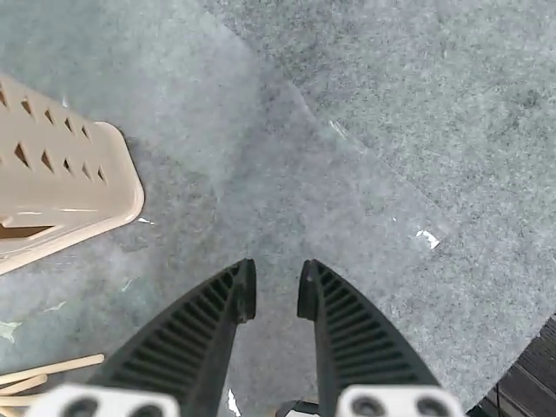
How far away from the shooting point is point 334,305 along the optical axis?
109 mm

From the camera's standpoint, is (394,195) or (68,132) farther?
(394,195)

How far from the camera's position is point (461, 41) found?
0.893 ft

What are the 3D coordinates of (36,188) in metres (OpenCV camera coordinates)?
(-0.106, -0.009, 0.167)

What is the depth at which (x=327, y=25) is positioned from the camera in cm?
27.7

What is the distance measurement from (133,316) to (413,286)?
19.2 cm

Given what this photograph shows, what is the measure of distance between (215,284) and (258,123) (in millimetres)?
177

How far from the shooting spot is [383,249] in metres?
0.267

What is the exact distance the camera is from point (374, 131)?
0.891 ft

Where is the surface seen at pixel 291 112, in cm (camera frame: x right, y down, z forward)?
(0.4, -6.8, 27.5)

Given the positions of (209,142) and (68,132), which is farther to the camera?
(209,142)

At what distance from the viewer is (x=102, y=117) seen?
0.280 metres

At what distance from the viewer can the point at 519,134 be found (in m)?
0.267

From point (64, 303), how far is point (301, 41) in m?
0.247

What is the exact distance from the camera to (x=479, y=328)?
26.1cm

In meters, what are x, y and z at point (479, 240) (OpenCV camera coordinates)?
(0.130, 0.021, 0.264)

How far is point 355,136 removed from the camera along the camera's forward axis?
0.272 m

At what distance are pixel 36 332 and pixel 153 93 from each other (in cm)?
18.6

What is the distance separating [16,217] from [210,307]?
11.5cm

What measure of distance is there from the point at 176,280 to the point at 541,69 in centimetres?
29.0
